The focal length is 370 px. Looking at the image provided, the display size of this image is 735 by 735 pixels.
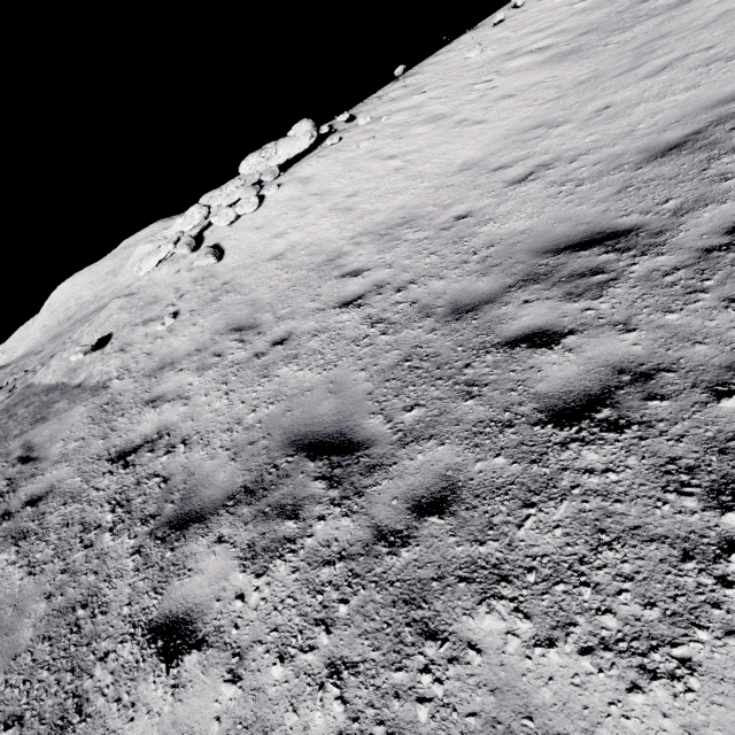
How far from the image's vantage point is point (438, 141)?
1048cm

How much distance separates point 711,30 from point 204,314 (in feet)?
41.6

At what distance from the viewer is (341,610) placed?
250 centimetres

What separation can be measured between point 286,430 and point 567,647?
3.27 metres

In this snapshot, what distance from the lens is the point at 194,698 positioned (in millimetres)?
2490

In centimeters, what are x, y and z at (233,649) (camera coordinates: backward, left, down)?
(-262, 95, 201)

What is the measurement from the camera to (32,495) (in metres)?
5.36

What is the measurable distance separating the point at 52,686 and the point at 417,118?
1485 centimetres

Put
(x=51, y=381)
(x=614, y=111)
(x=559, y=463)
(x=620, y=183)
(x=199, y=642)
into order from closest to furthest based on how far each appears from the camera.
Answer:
(x=559, y=463), (x=199, y=642), (x=620, y=183), (x=614, y=111), (x=51, y=381)

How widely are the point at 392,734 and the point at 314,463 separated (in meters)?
2.14

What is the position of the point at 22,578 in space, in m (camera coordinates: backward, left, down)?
(-4.21, 3.95, 2.41)

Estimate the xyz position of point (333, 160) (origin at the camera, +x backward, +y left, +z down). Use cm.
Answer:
(-1238, 114, -698)

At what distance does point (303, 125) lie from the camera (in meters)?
14.1

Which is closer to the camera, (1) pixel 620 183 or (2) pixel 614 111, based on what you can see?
(1) pixel 620 183

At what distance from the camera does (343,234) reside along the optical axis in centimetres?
880

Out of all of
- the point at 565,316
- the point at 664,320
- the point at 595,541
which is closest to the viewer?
the point at 595,541

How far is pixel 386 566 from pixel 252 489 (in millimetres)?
1820

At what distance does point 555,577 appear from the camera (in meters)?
2.11

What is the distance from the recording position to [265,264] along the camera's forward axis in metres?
9.26

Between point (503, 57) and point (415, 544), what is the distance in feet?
55.6

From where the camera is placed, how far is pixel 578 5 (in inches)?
530

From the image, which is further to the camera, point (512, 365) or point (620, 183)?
point (620, 183)

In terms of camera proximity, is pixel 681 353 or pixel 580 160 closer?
pixel 681 353
